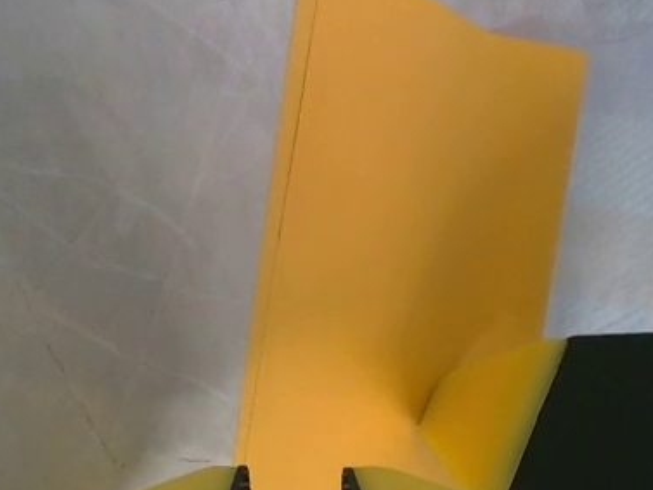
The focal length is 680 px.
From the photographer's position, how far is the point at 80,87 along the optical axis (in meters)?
0.078

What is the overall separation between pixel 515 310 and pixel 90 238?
0.455 feet

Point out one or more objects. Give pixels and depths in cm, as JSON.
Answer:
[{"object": "paper", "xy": [421, 206], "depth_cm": 14.3}]

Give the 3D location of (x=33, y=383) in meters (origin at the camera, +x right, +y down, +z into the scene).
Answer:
(-0.035, 0.017, 0.080)

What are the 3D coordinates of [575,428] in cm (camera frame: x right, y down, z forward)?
(4.3, 3.2, 11.9)

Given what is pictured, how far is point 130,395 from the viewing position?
9.2cm

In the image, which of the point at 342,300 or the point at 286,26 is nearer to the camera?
the point at 286,26

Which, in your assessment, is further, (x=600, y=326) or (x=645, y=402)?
(x=600, y=326)

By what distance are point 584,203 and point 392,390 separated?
0.363 feet

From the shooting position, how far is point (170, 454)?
0.330 feet

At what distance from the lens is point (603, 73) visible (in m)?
0.214

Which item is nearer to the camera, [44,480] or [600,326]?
[44,480]

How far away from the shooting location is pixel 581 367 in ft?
0.405

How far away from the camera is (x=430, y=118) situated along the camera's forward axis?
140 millimetres

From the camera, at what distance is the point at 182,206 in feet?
0.306

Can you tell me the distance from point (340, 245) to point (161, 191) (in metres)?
0.042

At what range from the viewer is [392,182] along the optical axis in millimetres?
133
